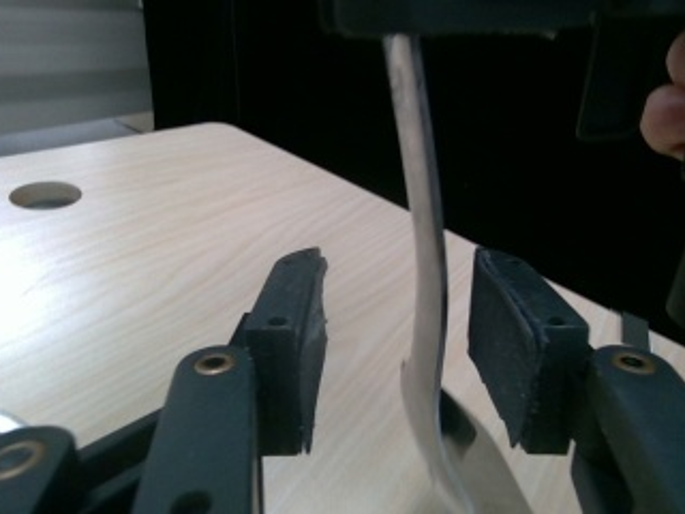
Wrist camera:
The surface at column 204, row 97 — depth in cm?
128.6 cm

how far away is the surface at column 523, row 350 from the surface at column 95, row 195
Give it in cm.
40.1 cm

How far does the surface at column 523, row 350 lie from the point of view of this shot in cm?
7.6 cm

Looking at this photo, what's the depth of the surface at column 95, row 356 in cm?
25.6 cm

